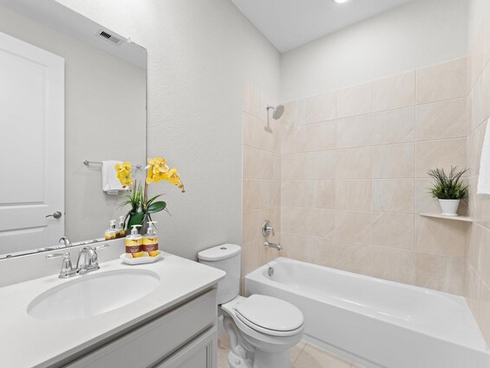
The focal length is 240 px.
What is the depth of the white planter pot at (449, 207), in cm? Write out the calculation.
Edge pixels: (438, 200), (460, 200)
Real span: about 15.1 cm
Span in the image = 460 - 438 = 22 px
Distance = focal length * real span / span in the image = 240 * 15.1 / 22 = 164.7 cm
